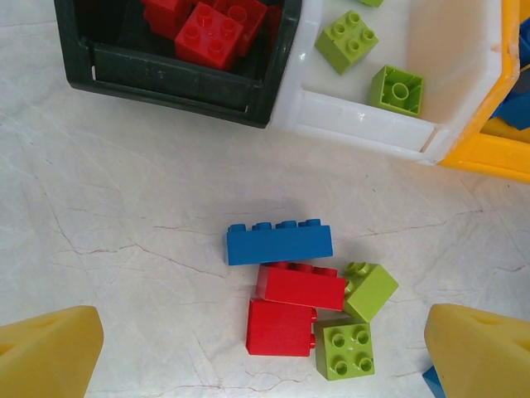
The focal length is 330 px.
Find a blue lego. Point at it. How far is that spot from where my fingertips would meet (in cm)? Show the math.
Where the fingertips would meet: at (263, 323), depth ~ 9.3 cm
Blue lego: at (287, 242), depth ~ 19.3 cm
Forward = object depth - fingertip depth = 19.3 - 9.3 = 10.0 cm
Right of the fingertips ~ 1.5 cm
Down from the fingertips ~ -1.0 cm
Total distance = sqrt(forward**2 + right**2 + down**2) = sqrt(10.0**2 + 1.5**2 + (-1.0)**2) = 10.2 cm
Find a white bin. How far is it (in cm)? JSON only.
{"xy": [442, 41], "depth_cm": 22.9}
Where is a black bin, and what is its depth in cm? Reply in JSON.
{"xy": [113, 55], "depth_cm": 17.7}
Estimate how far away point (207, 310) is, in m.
0.208
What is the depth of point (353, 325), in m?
0.204
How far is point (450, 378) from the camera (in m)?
0.083
